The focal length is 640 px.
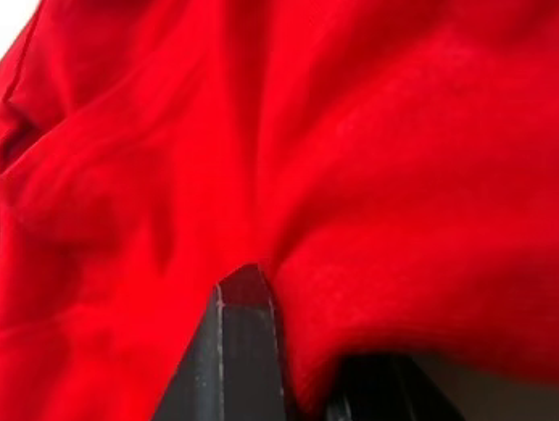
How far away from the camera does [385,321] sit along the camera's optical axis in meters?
0.067

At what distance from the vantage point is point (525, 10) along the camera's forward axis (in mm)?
80

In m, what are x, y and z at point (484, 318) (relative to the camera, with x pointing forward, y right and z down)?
(0.066, 0.020, 0.011)

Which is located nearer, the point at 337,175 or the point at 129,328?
the point at 337,175

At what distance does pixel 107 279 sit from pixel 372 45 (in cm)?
7.1

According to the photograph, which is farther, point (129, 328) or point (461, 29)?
point (129, 328)

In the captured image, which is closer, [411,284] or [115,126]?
[411,284]

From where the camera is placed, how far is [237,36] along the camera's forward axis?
0.397ft

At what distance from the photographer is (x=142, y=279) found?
121 millimetres

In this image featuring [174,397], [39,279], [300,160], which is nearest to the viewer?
[174,397]

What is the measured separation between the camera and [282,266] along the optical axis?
8.2 cm

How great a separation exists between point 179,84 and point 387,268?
0.081m

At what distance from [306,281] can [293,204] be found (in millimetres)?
17

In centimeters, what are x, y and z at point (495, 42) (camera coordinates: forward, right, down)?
(8.0, 2.6, -2.0)

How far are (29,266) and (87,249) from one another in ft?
0.049

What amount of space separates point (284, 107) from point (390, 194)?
0.096 feet

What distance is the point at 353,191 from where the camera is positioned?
0.264 feet

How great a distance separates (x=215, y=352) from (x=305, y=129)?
0.041m

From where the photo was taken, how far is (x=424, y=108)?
79 mm

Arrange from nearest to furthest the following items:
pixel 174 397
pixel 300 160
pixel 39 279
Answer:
pixel 174 397
pixel 300 160
pixel 39 279

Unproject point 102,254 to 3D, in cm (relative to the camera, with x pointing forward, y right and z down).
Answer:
(12.8, -3.7, 0.9)

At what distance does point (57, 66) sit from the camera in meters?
0.153

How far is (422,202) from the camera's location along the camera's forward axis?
74mm
